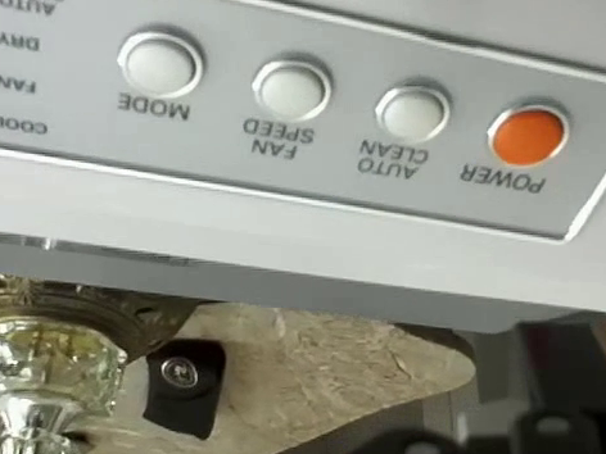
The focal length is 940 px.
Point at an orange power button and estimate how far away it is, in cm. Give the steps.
Location: (529, 130)
Opposite edges: (489, 137), (565, 137)
Apparent size = 565 - 489 = 76 px
Physical size ~ 1.7 cm
Depth = focal length * physical size / apparent size = 940 * 1.7 / 76 = 21.0 cm
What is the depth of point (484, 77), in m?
0.190
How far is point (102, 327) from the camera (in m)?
0.678
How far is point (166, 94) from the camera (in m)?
0.183
